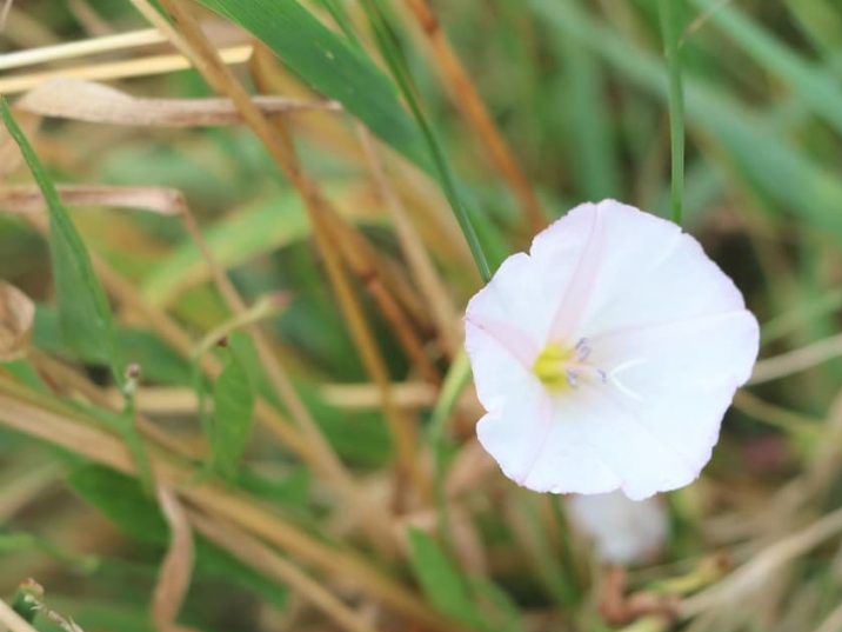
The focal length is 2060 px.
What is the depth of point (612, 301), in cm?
16.7
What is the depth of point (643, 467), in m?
0.16
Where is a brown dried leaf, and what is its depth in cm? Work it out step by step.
Position in the image: (144, 107)
Edge pixels: (18, 102), (336, 107)
Span in pixels = √((336 − 18)² + (107 − 102)²) = 318 px
Actual span ≈ 2.6 cm
Depth = focal length × actual span ÷ span in pixels = 2060 × 2.6 ÷ 318 = 16.8 cm
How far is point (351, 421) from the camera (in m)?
0.22
